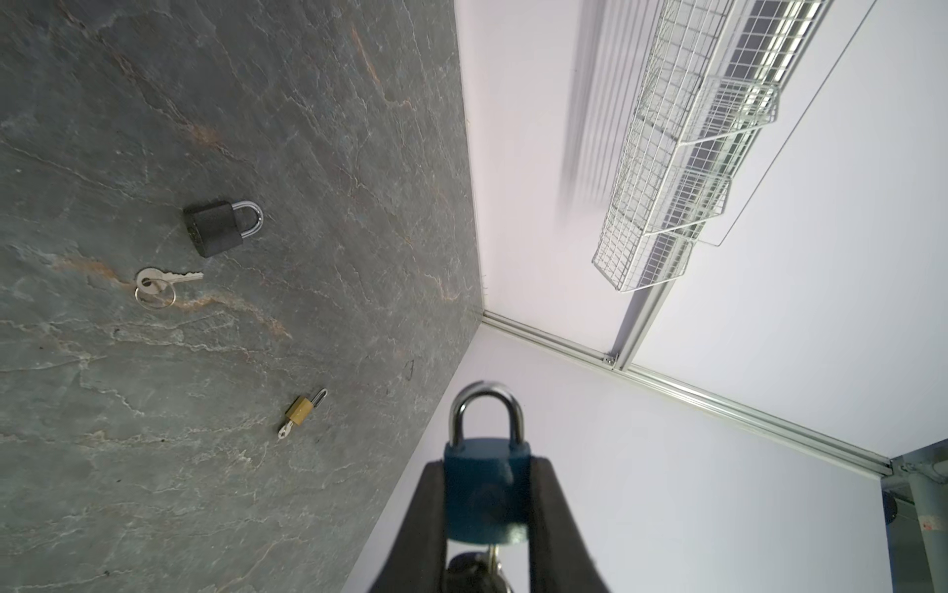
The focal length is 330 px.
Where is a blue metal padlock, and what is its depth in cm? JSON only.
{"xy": [485, 464], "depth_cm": 8.9}
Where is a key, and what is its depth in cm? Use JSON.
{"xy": [149, 278], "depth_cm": 22.2}
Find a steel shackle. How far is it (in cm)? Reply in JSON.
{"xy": [455, 425], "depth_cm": 9.6}
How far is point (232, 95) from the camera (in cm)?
23.7
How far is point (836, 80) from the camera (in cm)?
34.8
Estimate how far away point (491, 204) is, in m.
0.698
